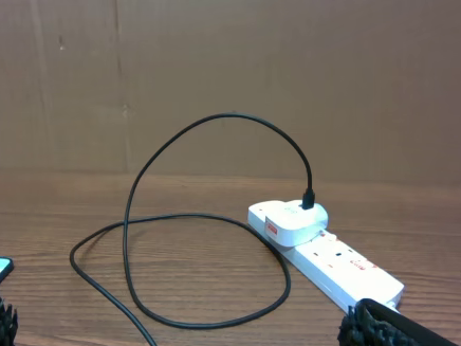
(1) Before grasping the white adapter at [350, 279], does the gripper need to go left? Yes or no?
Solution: no
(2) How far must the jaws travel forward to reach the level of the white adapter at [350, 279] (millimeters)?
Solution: roughly 199 millimeters
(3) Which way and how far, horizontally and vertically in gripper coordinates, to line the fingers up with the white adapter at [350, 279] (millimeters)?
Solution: right 161 millimeters and down 150 millimeters
